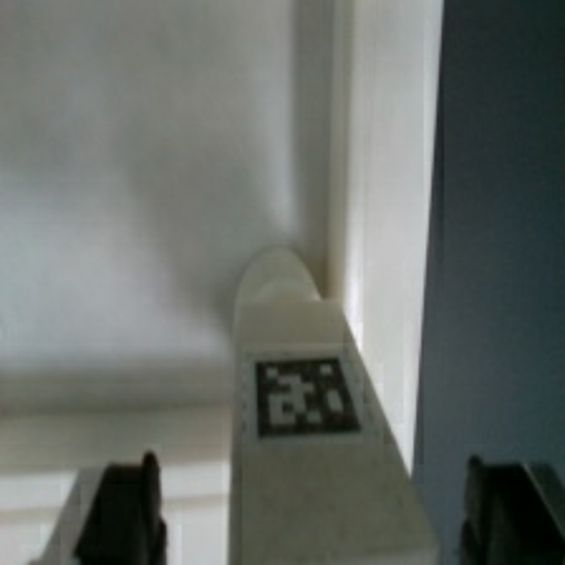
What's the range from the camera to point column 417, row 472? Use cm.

17.3

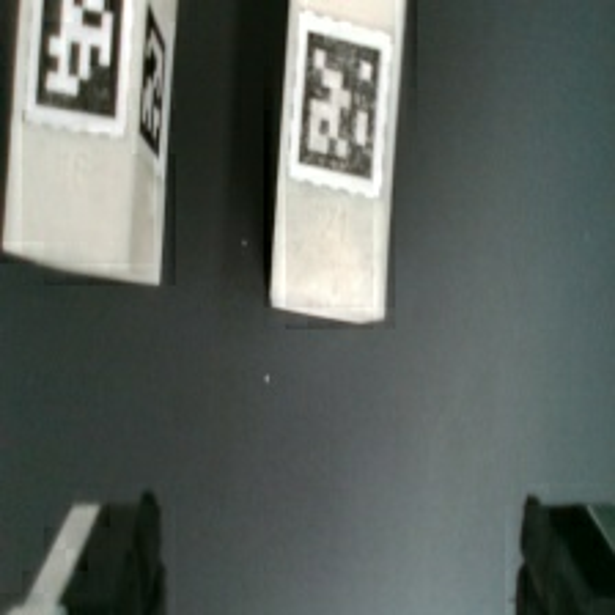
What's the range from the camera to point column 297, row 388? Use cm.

14.2

